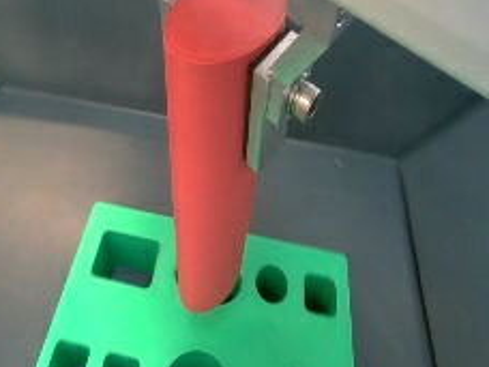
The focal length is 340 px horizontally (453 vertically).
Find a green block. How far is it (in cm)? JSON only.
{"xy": [288, 325], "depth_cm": 26.1}
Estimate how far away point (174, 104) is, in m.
0.123
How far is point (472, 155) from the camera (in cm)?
33.0
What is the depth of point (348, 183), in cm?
39.4
